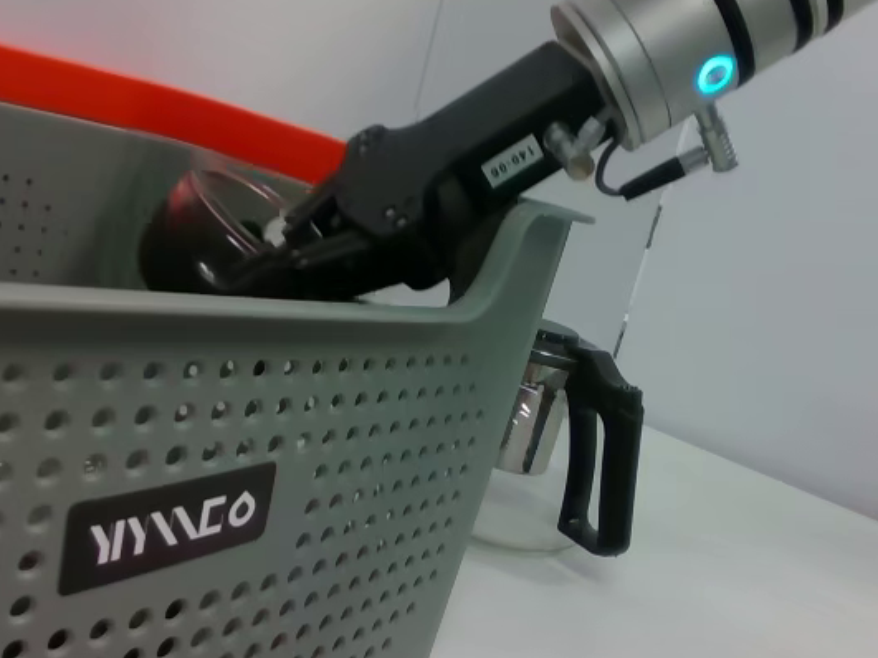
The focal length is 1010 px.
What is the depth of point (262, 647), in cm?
28.2
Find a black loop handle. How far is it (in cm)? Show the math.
Position in the image: (601, 394)
Edges: (597, 554), (606, 353)
Apparent size = √((606 − 597)² + (554 − 353)²) = 201 px
Real size ≈ 10.9 cm
Depth = focal length × real size ÷ apparent size = 1010 × 10.9 ÷ 201 = 54.8 cm
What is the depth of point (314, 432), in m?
0.270
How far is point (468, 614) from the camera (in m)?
0.475
